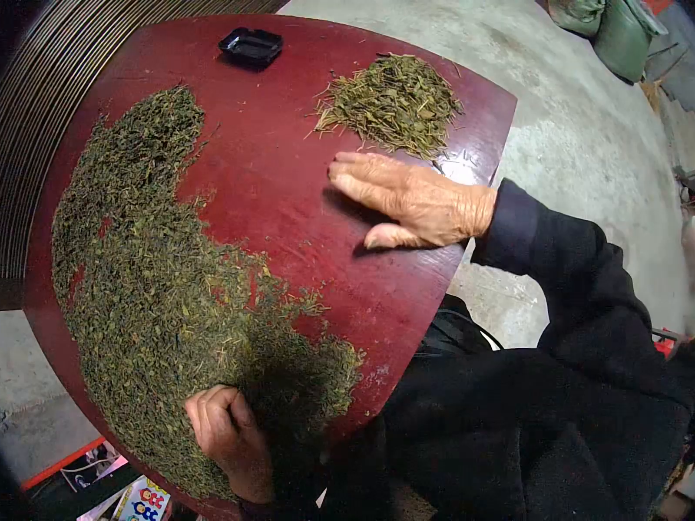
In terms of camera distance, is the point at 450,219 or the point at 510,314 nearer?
the point at 450,219

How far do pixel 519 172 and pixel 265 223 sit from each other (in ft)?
3.167

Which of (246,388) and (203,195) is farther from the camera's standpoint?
(203,195)

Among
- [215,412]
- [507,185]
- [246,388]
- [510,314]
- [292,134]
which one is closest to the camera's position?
[215,412]

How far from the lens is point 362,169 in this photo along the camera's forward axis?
242 mm

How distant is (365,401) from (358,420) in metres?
0.025

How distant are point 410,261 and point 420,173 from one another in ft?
0.299

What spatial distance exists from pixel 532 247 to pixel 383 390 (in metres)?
0.217

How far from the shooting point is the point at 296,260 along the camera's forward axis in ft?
0.906

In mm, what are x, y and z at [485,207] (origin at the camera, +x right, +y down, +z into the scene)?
(128, -50, 223)

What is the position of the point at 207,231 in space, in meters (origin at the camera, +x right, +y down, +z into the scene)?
(-0.164, -0.034, 0.281)

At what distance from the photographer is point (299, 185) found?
280 mm

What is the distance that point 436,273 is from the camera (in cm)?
26.9

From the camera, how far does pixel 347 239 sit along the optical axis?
27.5 cm

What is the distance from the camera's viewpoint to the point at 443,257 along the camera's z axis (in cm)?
26.9

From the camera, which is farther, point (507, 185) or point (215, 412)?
point (507, 185)

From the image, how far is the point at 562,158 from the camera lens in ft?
2.740

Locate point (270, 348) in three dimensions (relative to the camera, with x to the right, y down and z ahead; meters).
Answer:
(-0.083, 0.094, 0.267)

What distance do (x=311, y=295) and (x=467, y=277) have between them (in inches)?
27.65

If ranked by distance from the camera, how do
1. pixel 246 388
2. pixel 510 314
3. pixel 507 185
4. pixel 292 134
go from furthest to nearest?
1. pixel 510 314
2. pixel 292 134
3. pixel 246 388
4. pixel 507 185

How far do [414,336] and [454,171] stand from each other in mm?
186

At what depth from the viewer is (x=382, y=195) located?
23.0 centimetres

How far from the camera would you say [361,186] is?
236 mm
